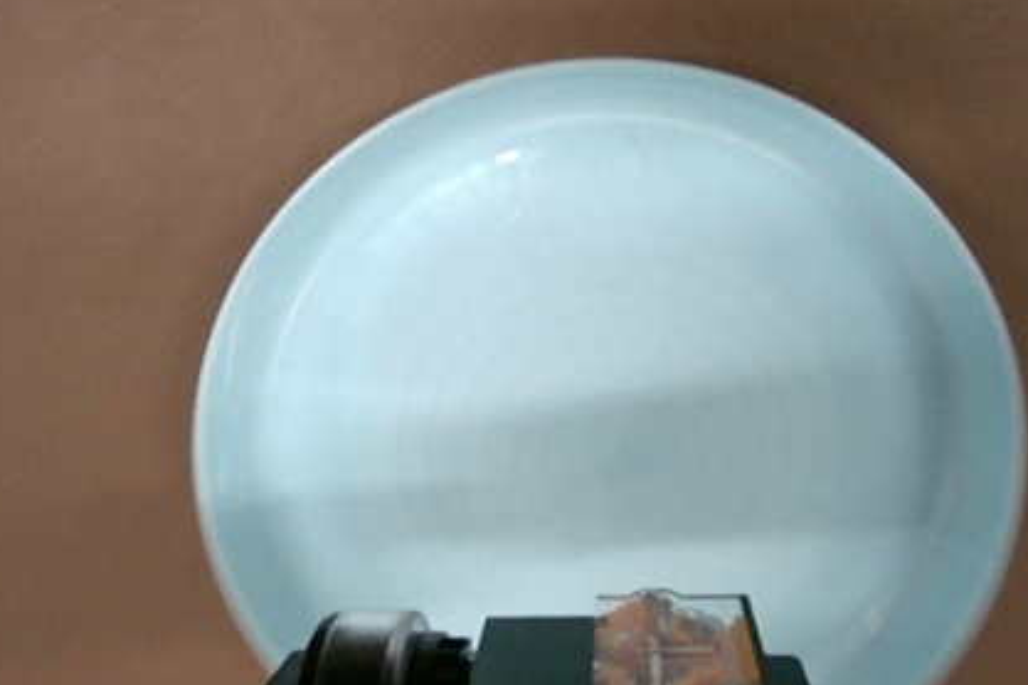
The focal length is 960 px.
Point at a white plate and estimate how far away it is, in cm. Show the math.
Pixel: (607, 324)
Edges: (218, 325), (1025, 447)
Apparent size = √((1025 − 218)² + (447 − 325)²) = 816 px
Physical size ≈ 17.8 cm
Distance = focal length × physical size ÷ apparent size = 960 × 17.8 ÷ 816 = 20.9 cm
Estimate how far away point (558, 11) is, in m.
0.203
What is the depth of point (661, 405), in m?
0.222
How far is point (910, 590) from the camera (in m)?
0.231
